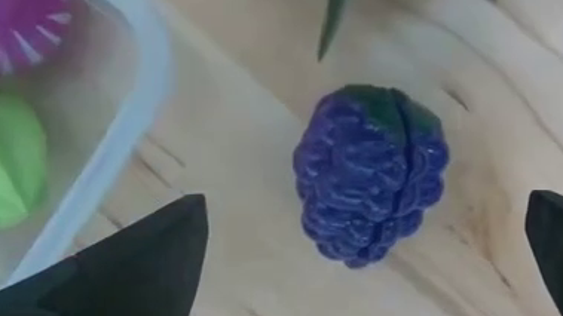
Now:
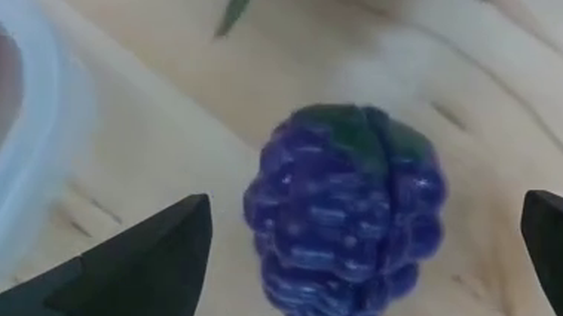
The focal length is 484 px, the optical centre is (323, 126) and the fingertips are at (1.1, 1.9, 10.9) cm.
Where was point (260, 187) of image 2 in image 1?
[308, 146]
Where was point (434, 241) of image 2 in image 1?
[436, 195]
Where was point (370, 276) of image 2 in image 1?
[387, 217]
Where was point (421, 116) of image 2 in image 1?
[434, 96]
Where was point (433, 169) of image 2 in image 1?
[439, 140]
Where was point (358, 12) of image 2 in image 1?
[387, 5]
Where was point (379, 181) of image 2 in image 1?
[400, 148]
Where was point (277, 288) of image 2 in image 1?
[315, 223]
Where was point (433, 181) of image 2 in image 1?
[439, 150]
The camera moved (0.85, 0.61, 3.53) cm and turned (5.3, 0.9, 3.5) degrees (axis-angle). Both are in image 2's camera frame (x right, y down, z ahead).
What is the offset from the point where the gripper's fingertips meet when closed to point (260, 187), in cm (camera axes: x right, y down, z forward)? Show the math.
Same point in image 1: (308, 146)
Lens distortion: small
Without the rotation = (308, 146) rotated by (-5.3, -0.9, -3.5) degrees = (303, 192)
Parallax in x = 303 - 260 = 43 px
Pixels from centre = 303 - 323 = -20 px
Depth = (focal length × move right - pixels from centre × move ahead) / parallax = (484 × 0.85 - (-20) × 3.53) / 43 = (411.4 - (-70.6)) / 43 = 482 / 43 = 11.2 cm
Right of the camera = (x - centre x) × depth / focal length = (260 - 323) × 11.2 / 484 = -1.5 cm
Down from the camera = (y - centre y) × depth / focal length = (187 - 126) × 11.2 / 484 = 1.4 cm
From the fingertips = (right, down, depth) - fingertips = (-1.5, 1.4, 11.2) - (1.1, 1.9, 10.9) = (-2.6, -0.5, 0.3) cm
Between the fingers? maybe
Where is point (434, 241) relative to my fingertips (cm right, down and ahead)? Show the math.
Same point in image 1: (436, 195)
Lens distortion: small
Without the rotation = (436, 195) rotated by (-5.3, -0.9, -3.5) degrees = (435, 234)
Parallax in y = 234 - 241 = -7 px, too small to triangulate
Estimated depth ≈ 11.3 cm
Right of the camera = (x - centre x) × depth / focal length = (434 - 323) × 11.3 / 484 = 2.6 cm
Down from the camera = (y - centre y) × depth / focal length = (241 - 126) × 11.3 / 484 = 2.7 cm
From the fingertips = (right, down, depth) - fingertips = (2.6, 2.7, 11.3) - (1.1, 1.9, 10.9) = (1.5, 0.8, 0.4) cm
Between the fingers? yes
